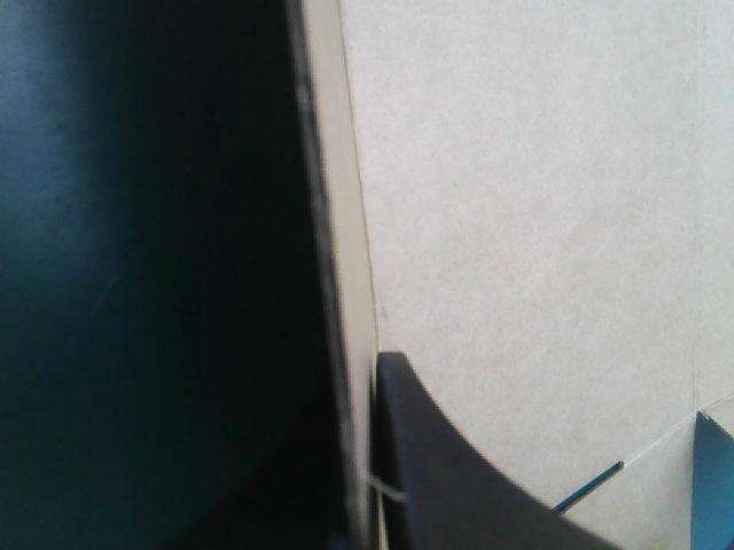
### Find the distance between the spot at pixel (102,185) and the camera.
13.0 cm

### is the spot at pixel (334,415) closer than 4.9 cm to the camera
no

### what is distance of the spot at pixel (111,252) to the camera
13.3 cm

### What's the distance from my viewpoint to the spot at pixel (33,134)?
12.2 cm

